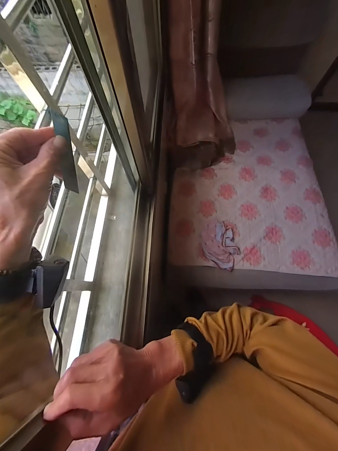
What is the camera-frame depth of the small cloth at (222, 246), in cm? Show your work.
Opposite edges: (222, 221), (222, 269)
True size parallel to the image plane ≈ 28.8 cm
Apparent size = 269 - 221 = 48 px
Focal length ≈ 180 px
Depth = focal length × true size / apparent size = 180 × 28.8 / 48 = 108.0 cm
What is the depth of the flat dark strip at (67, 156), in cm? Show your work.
Opposite edges: (58, 112), (73, 192)
True size parallel to the image plane ≈ 10.6 cm
Apparent size = √((73 - 58)² + (192 - 112)²) = 81 px
Depth = focal length × true size / apparent size = 180 × 10.6 / 81 = 23.6 cm
